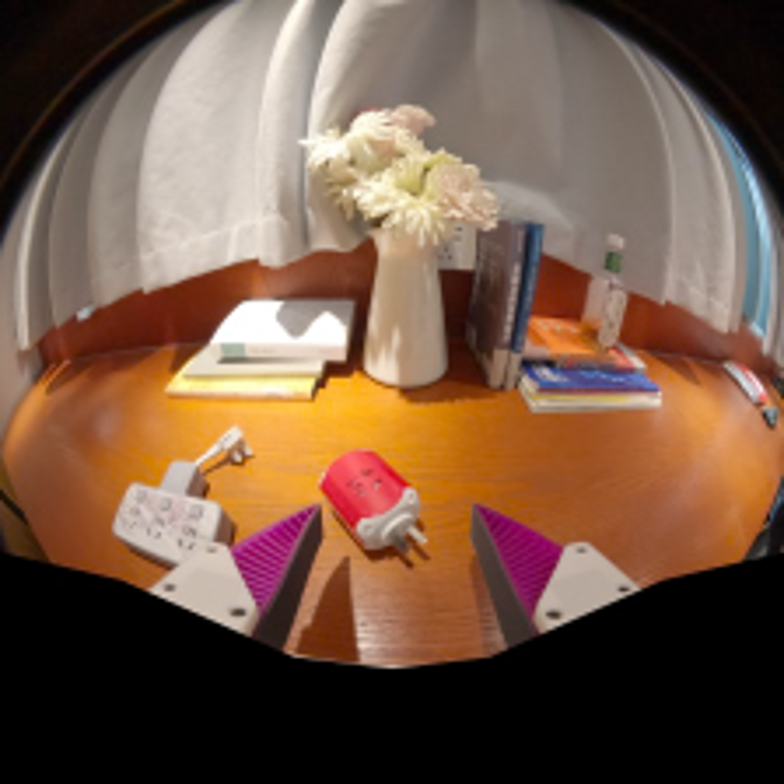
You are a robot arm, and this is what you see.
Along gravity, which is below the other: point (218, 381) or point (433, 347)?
Point (218, 381).

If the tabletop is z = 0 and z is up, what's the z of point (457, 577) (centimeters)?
0.0cm.

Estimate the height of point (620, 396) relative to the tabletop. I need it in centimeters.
1.6cm.

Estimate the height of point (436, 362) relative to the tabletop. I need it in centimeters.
3.0cm.

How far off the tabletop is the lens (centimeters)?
25.0cm.

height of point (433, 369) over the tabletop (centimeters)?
2.3cm.

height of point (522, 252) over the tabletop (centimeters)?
20.1cm.

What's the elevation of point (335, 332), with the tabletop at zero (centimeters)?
6.5cm.

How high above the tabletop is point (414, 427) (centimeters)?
0.0cm.

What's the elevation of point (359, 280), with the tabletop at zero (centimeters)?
11.0cm.

